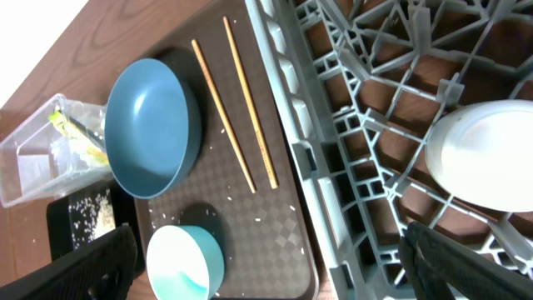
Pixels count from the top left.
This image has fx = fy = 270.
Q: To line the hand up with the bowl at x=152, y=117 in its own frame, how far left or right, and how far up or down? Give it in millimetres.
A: left: 186, down: 66
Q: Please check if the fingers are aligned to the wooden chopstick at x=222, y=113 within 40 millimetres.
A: No.
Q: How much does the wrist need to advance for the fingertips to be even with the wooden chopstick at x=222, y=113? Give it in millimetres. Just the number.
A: 281
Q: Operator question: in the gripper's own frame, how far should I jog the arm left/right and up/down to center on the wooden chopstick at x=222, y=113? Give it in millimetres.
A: left: 58, down: 38
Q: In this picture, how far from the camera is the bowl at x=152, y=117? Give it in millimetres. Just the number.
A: 446
